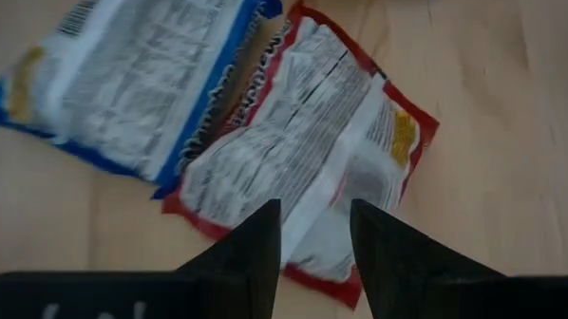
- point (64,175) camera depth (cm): 18.5
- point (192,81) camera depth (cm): 16.4
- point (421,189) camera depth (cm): 19.7
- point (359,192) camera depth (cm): 15.1
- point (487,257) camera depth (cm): 19.1
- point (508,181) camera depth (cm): 20.1
